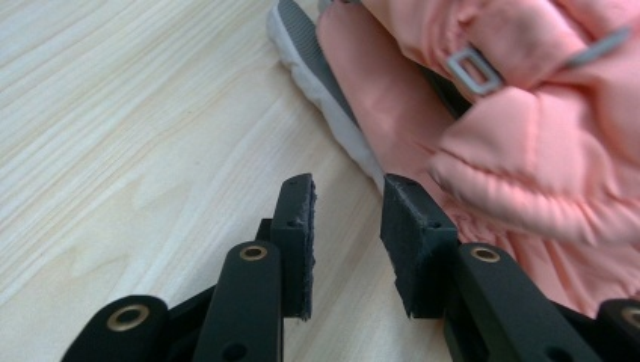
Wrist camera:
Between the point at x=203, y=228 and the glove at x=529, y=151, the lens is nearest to the glove at x=529, y=151.
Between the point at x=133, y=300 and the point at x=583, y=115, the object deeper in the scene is the point at x=583, y=115.
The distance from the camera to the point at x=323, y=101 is 17.1 centimeters.
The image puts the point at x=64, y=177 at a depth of 15.8 centimeters.
